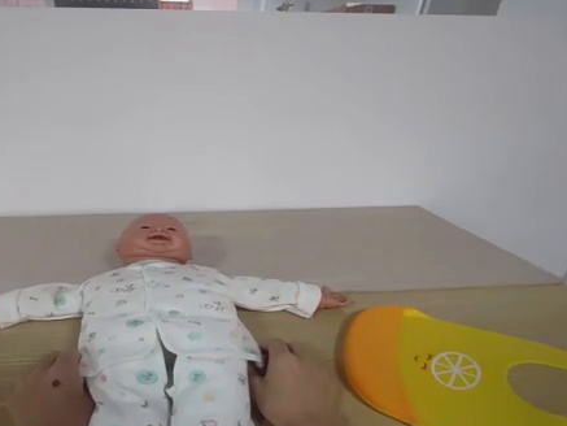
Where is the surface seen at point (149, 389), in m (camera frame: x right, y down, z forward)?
(-0.119, 0.213, 0.353)

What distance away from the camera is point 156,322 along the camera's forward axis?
1.321ft

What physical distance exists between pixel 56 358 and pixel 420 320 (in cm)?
44.5

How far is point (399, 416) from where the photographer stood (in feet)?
1.37

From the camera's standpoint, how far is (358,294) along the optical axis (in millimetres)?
635

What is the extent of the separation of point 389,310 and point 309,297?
0.11 m

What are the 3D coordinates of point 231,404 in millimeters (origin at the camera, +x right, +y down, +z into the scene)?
(-45, 219, 349)

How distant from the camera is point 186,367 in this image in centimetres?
36.9

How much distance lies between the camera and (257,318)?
547mm

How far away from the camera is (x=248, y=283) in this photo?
1.891ft

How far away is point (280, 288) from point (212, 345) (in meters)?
0.19

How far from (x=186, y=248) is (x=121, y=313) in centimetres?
20.0

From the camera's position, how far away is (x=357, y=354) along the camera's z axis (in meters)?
0.49

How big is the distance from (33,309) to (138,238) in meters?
0.18

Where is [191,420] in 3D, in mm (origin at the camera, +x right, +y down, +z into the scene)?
(-74, 227, 325)

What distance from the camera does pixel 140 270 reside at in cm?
51.6

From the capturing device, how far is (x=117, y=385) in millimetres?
342
